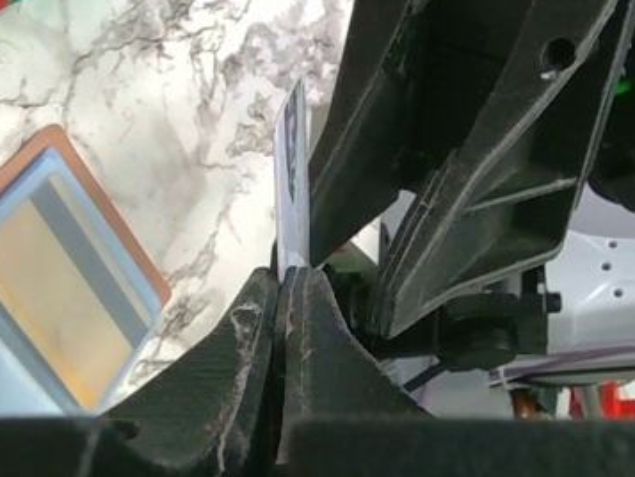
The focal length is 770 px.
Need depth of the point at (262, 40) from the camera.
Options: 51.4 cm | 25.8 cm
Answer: 51.4 cm
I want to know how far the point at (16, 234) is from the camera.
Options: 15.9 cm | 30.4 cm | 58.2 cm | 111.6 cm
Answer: 30.4 cm
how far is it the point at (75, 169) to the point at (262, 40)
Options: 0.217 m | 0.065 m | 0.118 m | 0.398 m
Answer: 0.217 m
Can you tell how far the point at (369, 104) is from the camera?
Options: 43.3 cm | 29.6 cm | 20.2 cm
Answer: 20.2 cm
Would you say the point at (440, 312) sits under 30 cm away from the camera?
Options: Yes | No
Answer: No
